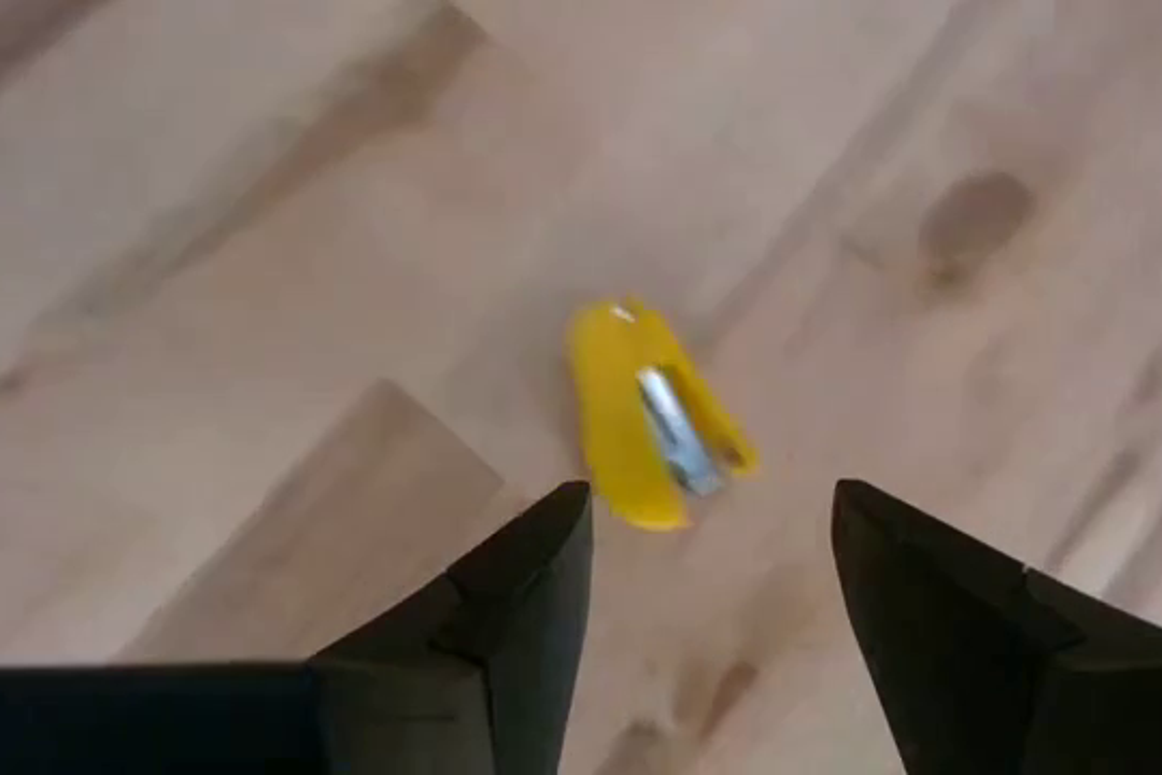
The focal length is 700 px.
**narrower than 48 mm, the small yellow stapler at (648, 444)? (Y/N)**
Y

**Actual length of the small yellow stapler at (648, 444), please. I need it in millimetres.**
38

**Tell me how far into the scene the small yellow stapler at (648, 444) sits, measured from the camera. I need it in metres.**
0.122

